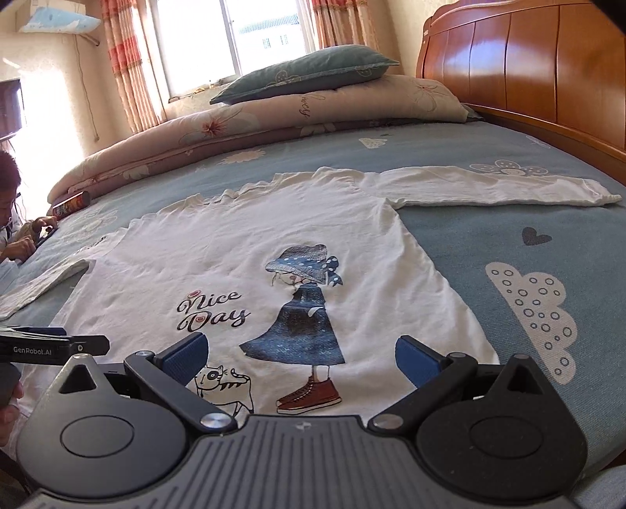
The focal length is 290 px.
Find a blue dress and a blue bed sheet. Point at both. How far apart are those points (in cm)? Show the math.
Blue dress: pixel (298, 338), depth ≈ 21.2 cm
Blue bed sheet: pixel (551, 241), depth ≈ 23.1 cm
Offset across the image ≈ 28.5 cm
Depth offset = 23.1 - 21.2 = 1.9 cm
Distance = sqrt(offset across the image^2 + depth offset^2) = sqrt(28.5^2 + 1.9^2) = 28.6 cm
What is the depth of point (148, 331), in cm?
24.5
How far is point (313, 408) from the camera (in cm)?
16.3
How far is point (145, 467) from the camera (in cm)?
3.8
